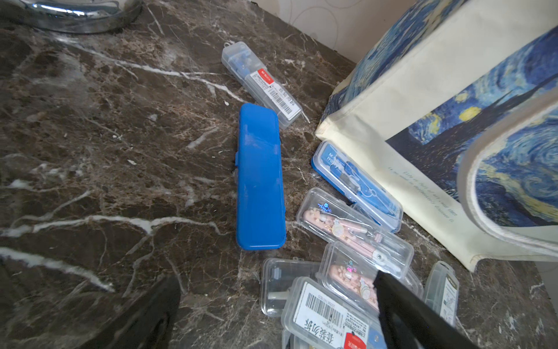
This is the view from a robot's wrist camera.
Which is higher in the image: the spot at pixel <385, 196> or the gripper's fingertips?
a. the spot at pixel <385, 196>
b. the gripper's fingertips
a
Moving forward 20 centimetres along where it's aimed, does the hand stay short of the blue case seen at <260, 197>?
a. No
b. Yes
a
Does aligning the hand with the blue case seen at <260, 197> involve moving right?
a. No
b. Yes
a
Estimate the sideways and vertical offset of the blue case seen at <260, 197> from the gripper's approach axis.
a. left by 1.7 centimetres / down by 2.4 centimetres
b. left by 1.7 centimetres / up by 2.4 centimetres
a
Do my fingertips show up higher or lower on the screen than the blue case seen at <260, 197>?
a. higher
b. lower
b
